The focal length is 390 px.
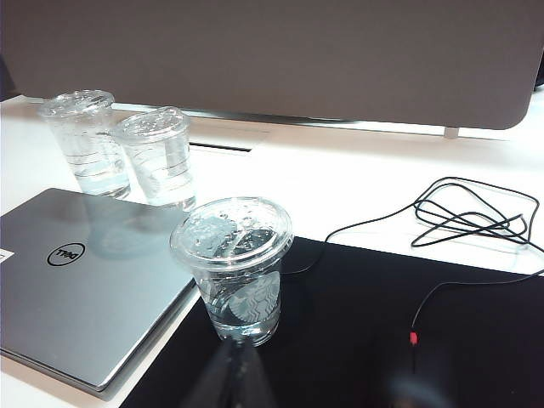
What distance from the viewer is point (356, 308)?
0.364 metres

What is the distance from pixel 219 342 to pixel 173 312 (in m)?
0.061

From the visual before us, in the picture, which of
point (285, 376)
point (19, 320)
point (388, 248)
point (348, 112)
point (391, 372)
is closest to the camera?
point (391, 372)

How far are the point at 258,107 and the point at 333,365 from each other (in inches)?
23.12

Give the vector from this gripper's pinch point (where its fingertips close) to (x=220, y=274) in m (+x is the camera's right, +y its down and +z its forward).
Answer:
(-0.031, 0.014, 0.180)

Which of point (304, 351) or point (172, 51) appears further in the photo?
point (172, 51)

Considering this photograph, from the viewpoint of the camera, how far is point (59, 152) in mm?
761

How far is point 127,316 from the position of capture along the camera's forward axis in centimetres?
35.6

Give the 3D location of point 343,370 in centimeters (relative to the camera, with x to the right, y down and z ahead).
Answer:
(5.3, 13.4, 31.0)

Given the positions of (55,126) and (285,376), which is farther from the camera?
(55,126)

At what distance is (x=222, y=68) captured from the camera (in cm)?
77.4

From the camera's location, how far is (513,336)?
1.063ft

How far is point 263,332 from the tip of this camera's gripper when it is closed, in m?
0.246

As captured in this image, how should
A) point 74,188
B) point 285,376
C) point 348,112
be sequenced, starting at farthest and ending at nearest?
point 348,112, point 74,188, point 285,376

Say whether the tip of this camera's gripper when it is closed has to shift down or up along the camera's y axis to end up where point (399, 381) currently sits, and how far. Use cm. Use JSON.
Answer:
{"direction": "down", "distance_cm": 8.6}

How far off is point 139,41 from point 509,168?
2.411 feet

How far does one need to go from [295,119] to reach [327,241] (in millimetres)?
428

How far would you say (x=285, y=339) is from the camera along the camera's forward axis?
33.9 centimetres

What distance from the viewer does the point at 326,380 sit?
0.996ft

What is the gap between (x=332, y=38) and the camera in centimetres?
65.7

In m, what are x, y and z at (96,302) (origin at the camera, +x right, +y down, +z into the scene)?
(-0.174, 0.096, 0.375)

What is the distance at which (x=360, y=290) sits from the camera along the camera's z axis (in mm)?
383

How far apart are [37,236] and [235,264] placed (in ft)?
1.101

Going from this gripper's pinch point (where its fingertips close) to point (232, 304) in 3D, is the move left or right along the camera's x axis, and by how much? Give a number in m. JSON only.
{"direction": "left", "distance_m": 0.025}

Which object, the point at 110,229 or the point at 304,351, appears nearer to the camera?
the point at 304,351

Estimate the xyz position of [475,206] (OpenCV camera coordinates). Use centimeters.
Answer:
(25.7, 0.4, 50.3)

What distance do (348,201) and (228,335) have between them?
27.3cm
